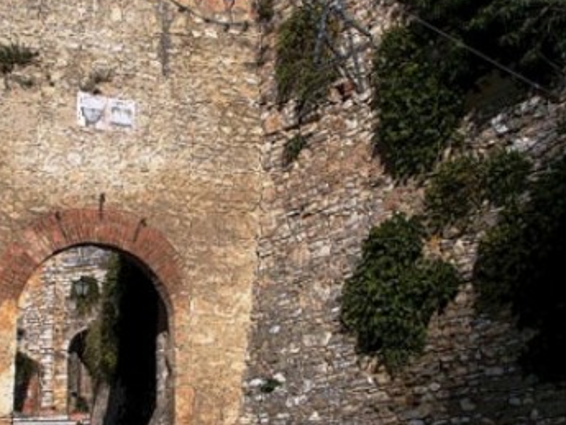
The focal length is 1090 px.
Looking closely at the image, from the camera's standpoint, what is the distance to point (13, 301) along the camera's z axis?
39.1 ft

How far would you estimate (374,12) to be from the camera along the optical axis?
12683 millimetres

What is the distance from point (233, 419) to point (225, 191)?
2772 mm

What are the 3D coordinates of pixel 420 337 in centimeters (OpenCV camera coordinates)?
(134, 122, 1066)

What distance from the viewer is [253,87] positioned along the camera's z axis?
1392cm

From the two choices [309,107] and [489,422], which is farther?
[309,107]

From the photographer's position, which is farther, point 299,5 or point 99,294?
point 99,294

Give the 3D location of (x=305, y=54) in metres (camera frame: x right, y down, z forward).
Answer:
(0.28, -1.92, 13.39)

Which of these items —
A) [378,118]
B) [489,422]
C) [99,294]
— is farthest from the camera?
[99,294]

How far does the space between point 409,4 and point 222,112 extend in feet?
9.13

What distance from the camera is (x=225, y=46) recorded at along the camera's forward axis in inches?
550

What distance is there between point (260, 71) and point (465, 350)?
17.6ft

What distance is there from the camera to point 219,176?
13.3 metres

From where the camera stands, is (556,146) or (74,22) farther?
(74,22)

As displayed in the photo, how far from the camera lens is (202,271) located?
1293 centimetres

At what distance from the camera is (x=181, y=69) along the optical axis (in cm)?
1361

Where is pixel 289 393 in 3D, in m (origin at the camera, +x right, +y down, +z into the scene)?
(0.07, 2.02, 12.11)

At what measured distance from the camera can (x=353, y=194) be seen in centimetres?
1220

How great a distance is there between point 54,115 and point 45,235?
4.86 feet

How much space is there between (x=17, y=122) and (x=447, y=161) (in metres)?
4.97

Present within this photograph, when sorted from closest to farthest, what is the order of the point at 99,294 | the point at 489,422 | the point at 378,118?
1. the point at 489,422
2. the point at 378,118
3. the point at 99,294

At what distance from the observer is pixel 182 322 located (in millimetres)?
12672

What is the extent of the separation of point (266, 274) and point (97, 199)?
7.21ft
